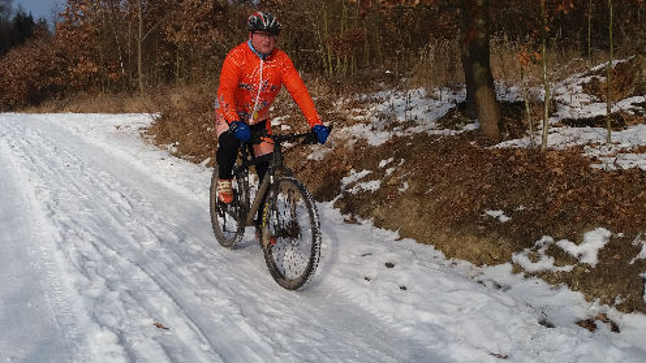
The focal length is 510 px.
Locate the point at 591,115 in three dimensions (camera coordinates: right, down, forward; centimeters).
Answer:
(372, -93, 736)

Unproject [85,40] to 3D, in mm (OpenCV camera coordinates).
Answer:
(-15296, -9049, 31951)

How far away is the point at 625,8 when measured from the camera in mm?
12753

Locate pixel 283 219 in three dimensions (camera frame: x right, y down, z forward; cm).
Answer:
(-38, 35, 486)

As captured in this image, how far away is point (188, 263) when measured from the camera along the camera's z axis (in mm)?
5251

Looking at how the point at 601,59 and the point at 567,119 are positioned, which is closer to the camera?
the point at 567,119

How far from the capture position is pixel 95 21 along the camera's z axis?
103 ft

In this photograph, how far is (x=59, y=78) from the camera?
35.8m

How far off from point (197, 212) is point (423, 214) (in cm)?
320

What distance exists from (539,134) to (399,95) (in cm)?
387

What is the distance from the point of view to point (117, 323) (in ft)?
12.6

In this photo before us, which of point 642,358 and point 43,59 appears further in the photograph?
point 43,59

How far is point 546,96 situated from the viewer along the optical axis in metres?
6.40

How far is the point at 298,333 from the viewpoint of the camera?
13.0 feet

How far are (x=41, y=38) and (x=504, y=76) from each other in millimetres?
44857

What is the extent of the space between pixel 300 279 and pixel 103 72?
108 feet

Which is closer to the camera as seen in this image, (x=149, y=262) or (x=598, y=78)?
(x=149, y=262)

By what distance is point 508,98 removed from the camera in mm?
8639

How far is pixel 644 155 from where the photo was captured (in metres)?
5.76

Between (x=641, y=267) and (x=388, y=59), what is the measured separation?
11423mm

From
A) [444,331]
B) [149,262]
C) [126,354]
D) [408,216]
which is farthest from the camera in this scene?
[408,216]

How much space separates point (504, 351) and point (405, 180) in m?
3.58

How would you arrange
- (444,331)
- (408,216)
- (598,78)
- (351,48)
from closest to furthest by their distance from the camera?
(444,331) → (408,216) → (598,78) → (351,48)
